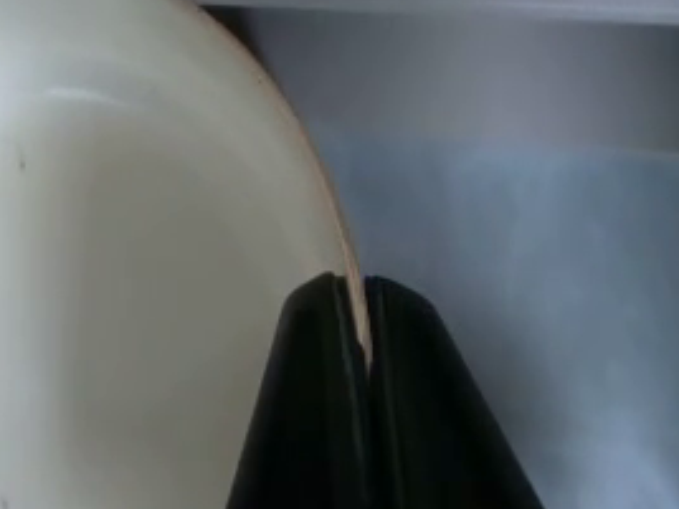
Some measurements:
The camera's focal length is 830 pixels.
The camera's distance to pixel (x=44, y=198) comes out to 17.0 cm.
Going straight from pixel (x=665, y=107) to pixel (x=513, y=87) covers 12.3 cm.
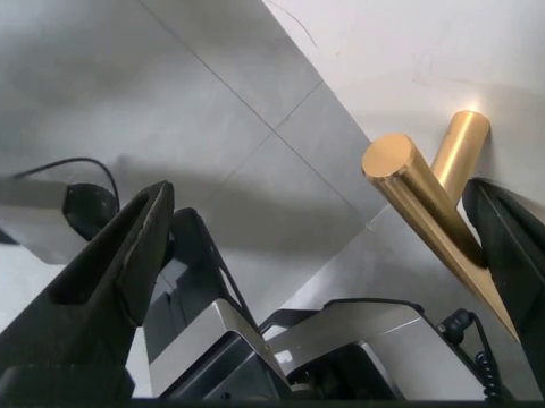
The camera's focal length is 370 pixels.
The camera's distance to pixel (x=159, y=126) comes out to 59.4 cm.
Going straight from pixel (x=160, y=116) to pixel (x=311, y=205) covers 36.3 cm.
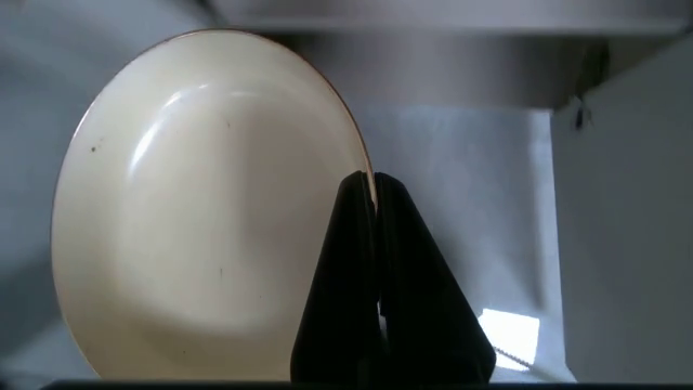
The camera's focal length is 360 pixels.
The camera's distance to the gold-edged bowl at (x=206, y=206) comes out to 17.2 cm.
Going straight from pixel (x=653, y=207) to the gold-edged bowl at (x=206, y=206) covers 34.8 cm.
